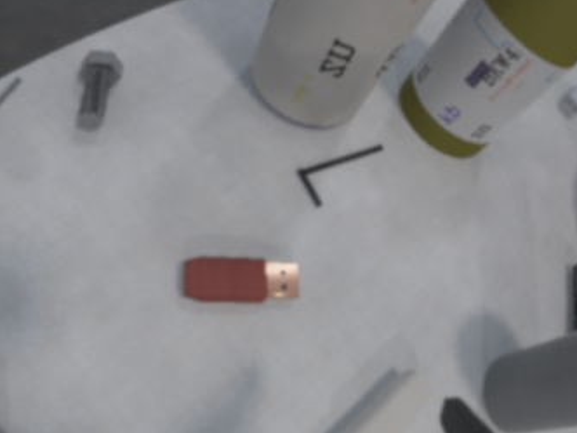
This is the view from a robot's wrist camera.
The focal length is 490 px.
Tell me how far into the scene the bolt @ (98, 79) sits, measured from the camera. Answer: about 0.175m
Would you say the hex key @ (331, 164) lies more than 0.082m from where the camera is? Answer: yes
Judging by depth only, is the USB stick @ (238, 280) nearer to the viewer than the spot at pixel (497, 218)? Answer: yes
